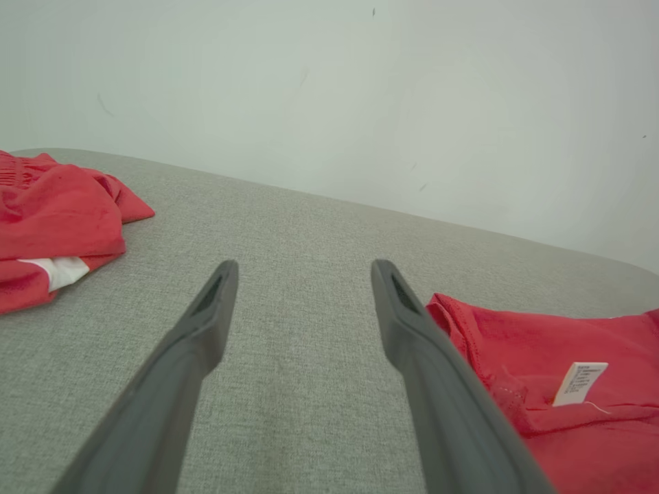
Can you tell how far the spot at x=412, y=465 is from the camera? 17.0 centimeters
Can you tell how far the spot at x=5, y=424 is from the camera? 12.9 centimeters
Can you tell how far the spot at x=143, y=471 is from the camera? 5.1 centimeters
Can you tell how far the spot at x=22, y=228 is from the camera? 17.0 centimeters
Can you tell how far the spot at x=489, y=101 is from the camera? 55.7 centimeters
Can you tell how far the spot at x=7, y=257 is from the camera? 16.5 centimeters
Give me the depth of the spot at x=340, y=475. 15.7 centimeters
Could you work out the distance between the spot at x=340, y=475 and the spot at x=7, y=257? 20.9 centimeters
